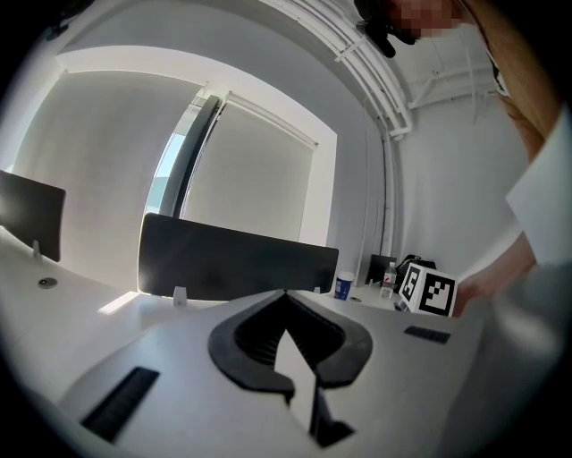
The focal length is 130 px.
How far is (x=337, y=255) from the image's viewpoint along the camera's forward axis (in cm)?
67.0

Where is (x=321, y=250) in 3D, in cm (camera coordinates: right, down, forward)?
(16.4, 10.3, 60.4)

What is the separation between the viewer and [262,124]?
72.6cm

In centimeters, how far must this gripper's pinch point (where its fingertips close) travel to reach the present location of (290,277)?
43.6

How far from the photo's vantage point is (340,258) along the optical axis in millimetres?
888

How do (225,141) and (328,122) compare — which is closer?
(225,141)

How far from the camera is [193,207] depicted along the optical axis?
0.566 m

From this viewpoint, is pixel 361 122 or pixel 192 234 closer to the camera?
pixel 192 234

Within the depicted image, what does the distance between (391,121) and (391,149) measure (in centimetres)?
44.0

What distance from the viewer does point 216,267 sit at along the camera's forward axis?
0.379m

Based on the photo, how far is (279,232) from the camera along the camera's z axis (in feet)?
2.711

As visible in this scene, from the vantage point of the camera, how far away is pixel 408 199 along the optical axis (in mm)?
1529

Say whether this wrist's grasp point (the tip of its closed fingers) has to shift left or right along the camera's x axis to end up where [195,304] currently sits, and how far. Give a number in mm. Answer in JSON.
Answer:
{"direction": "left", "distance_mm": 289}

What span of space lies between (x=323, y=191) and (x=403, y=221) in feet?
5.278

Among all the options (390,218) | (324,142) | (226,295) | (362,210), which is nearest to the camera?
(226,295)

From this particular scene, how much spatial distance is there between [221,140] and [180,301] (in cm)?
74.5

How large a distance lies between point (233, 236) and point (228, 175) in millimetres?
407

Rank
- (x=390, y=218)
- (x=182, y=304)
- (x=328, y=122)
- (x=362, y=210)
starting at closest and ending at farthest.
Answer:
(x=182, y=304) → (x=328, y=122) → (x=362, y=210) → (x=390, y=218)

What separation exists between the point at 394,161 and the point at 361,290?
188.3cm

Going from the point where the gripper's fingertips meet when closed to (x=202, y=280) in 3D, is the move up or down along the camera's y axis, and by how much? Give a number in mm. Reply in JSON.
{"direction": "down", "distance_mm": 108}

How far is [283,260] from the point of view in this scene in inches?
19.77

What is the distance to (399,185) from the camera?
61.86 inches

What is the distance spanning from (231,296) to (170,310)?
192mm

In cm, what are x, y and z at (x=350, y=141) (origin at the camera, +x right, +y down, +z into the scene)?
(55.3, -73.1, 96.7)

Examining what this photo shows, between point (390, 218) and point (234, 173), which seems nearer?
point (234, 173)

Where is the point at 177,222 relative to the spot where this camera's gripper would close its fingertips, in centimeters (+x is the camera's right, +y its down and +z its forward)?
(-31.2, -6.8, 20.9)

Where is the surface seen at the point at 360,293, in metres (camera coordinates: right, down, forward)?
(0.469, 0.415, 0.730)
